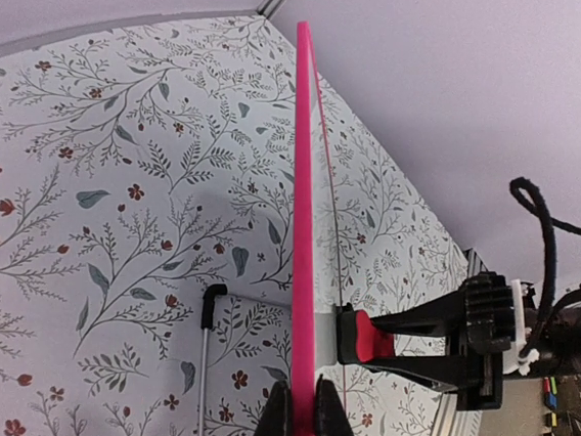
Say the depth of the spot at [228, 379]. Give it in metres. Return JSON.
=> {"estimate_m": 0.285}
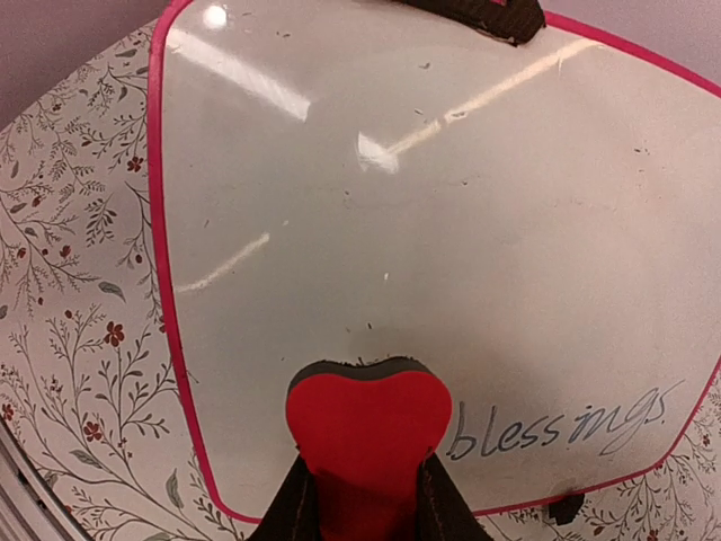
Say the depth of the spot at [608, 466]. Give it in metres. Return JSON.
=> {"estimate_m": 0.210}
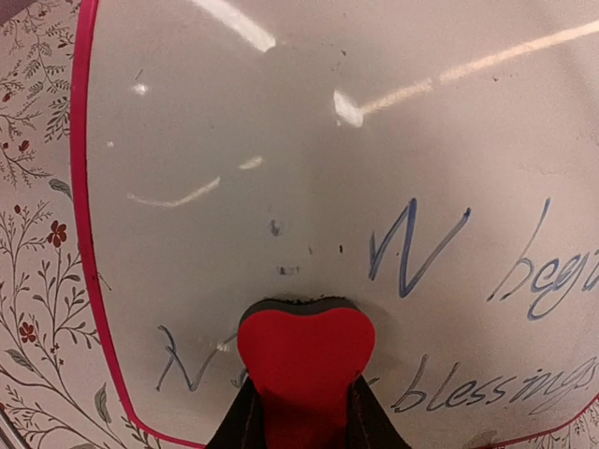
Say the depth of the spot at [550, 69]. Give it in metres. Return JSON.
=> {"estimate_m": 0.068}
